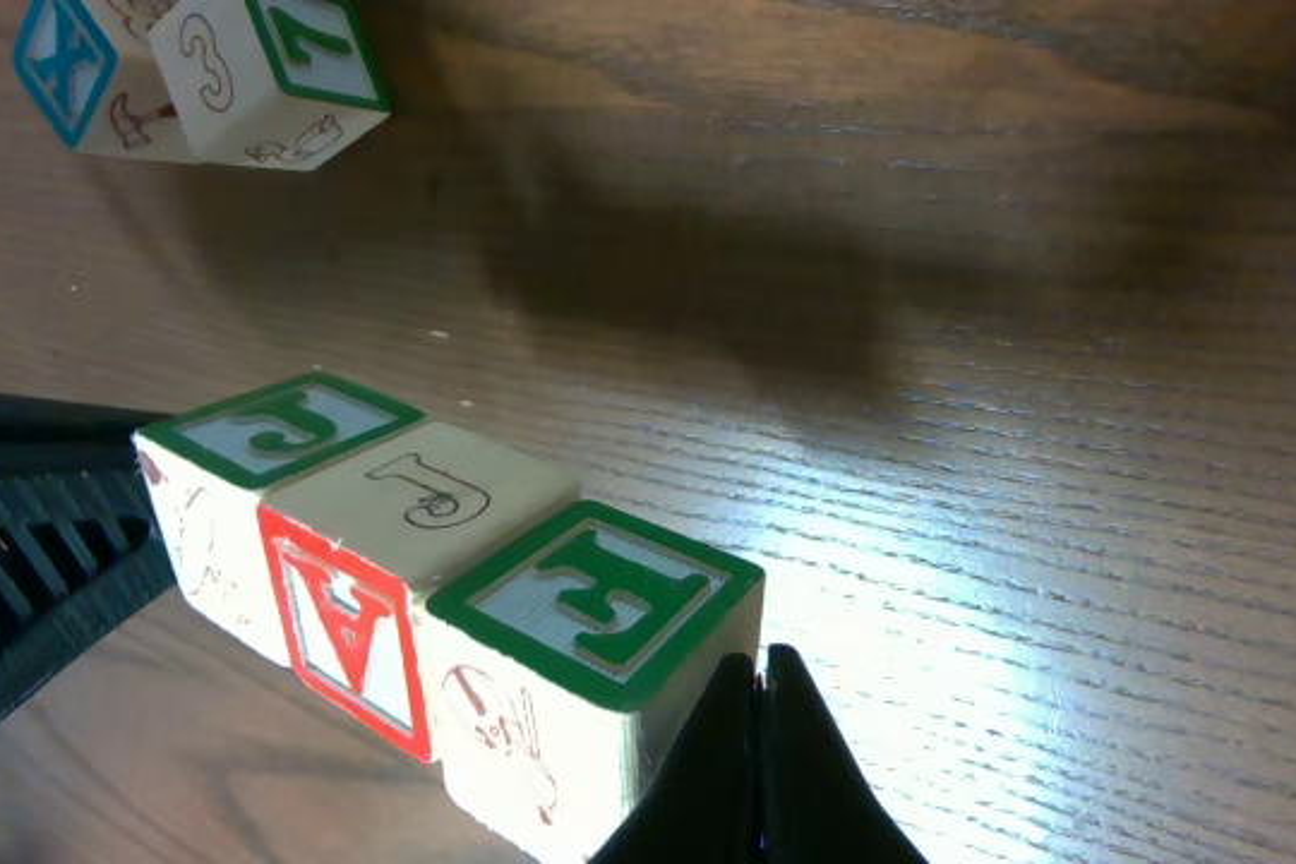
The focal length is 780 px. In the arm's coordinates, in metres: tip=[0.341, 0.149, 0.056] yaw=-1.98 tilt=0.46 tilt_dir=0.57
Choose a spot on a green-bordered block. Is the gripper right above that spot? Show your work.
Green-bordered block: at (250, 442)
Where the gripper would land: (865, 551)
Offset right in the image ≈ -0.073 m
Offset up in the image ≈ 0.029 m
Image right, in the arm's axes = (cos(yaw), sin(yaw)) = (cos(-1.98), sin(-1.98)) = (-0.398, -0.917)
Image up, in the arm's axes = (-sin(yaw), cos(yaw)) = (0.917, -0.398)
Move = offset right · image right + offset up · image up = -0.073 · (-0.398, -0.917) + 0.029 · (0.917, -0.398) = (0.056, 0.055) m
Target = tip + move = (0.341, 0.149) + (0.056, 0.055) = (0.397, 0.204) m
Length of the move = √(0.056² + 0.055²) = 0.078 m
Lined up (within 0.02 m)? 0.078 ≥ 0.02, so no
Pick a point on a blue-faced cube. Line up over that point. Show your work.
Blue-faced cube: at (85, 63)
Where the gripper would land: (865, 551)
Offset right in the image ≈ -0.171 m
Offset up in the image ≈ 0.101 m
Image right, in the arm's axes = (cos(yaw), sin(yaw)) = (cos(-1.98), sin(-1.98)) = (-0.398, -0.917)
Image up, in the arm's axes = (-sin(yaw), cos(yaw)) = (0.917, -0.398)
Move = offset right · image right + offset up · image up = -0.171 · (-0.398, -0.917) + 0.101 · (0.917, -0.398) = (0.161, 0.117) m
Target = tip + move = (0.341, 0.149) + (0.161, 0.117) = (0.502, 0.266) m
Length of the move = √(0.161² + 0.117²) = 0.199 m
Lined up already (within 0.02 m)? 0.199 ≥ 0.02, so no
